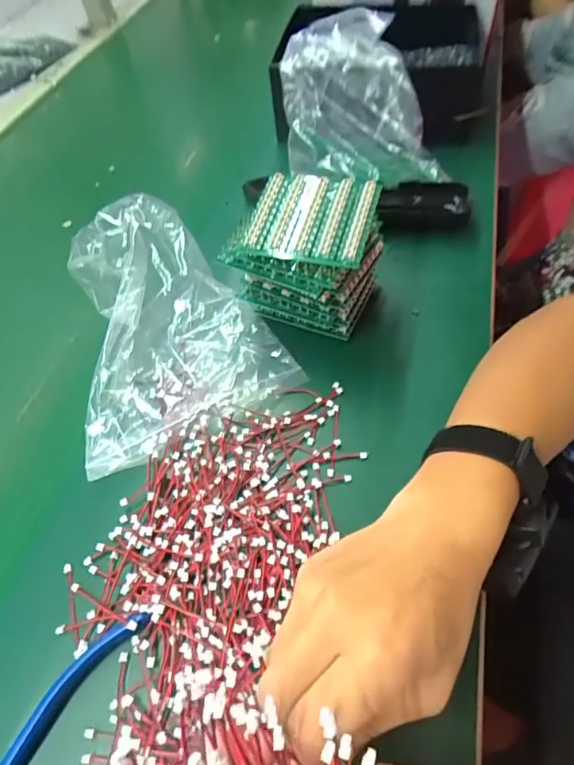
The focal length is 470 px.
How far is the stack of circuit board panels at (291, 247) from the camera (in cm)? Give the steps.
Edges: (310, 174), (310, 331)
Actual span ~ 12.6 cm
Span in the image = 331 - 174 = 157 px
Distance from the camera = focal length * actual span / span in the image = 470 * 12.6 / 157 = 37.7 cm
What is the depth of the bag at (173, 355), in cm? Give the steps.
Edges: (120, 197), (224, 410)
Actual span ~ 19.4 cm
Span in the image = sqrt((224 - 120)**2 + (410 - 197)**2) = 237 px
Distance from the camera = focal length * actual span / span in the image = 470 * 19.4 / 237 = 38.5 cm
